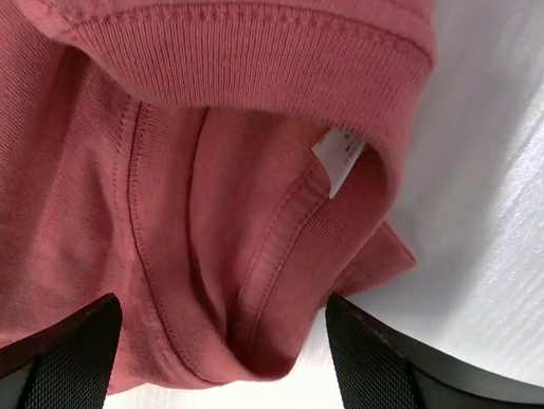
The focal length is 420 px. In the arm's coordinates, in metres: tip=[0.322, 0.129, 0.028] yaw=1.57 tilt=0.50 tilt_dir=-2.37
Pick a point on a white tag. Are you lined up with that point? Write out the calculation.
White tag: at (339, 149)
Spot straight below the gripper: (221, 303)
Error right in the image ≈ 0.034 m
Error up in the image ≈ 0.060 m
Image right, in the arm's axes = (cos(yaw), sin(yaw)) = (cos(1.57), sin(1.57)) = (0.001, 1.000)
Image up, in the arm's axes = (-sin(yaw), cos(yaw)) = (-1.000, 0.001)
Move = error right × image right + error up × image up = 0.034 × (0.001, 1.000) + 0.060 × (-1.000, 0.001) = (-0.060, 0.034) m
New position = tip + move = (0.322, 0.129) + (-0.060, 0.034) = (0.262, 0.163) m
Length of the move = √((-0.060)² + 0.034²) = 0.069 m
Lined up (within 0.02 m)? 0.069 ≥ 0.02, so no
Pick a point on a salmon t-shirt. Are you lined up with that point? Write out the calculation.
Salmon t-shirt: at (90, 147)
Spot straight below the gripper: (221, 303)
Error right in the image ≈ -0.036 m
Error up in the image ≈ 0.056 m
Image right, in the arm's axes = (cos(yaw), sin(yaw)) = (cos(1.57), sin(1.57)) = (0.001, 1.000)
Image up, in the arm's axes = (-sin(yaw), cos(yaw)) = (-1.000, 0.001)
Move = error right × image right + error up × image up = -0.036 × (0.001, 1.000) + 0.056 × (-1.000, 0.001) = (-0.056, -0.036) m
New position = tip + move = (0.322, 0.129) + (-0.056, -0.036) = (0.266, 0.093) m
Length of the move = √((-0.056)² + (-0.036)²) = 0.067 m
Lined up (within 0.02 m)? 0.067 ≥ 0.02, so no
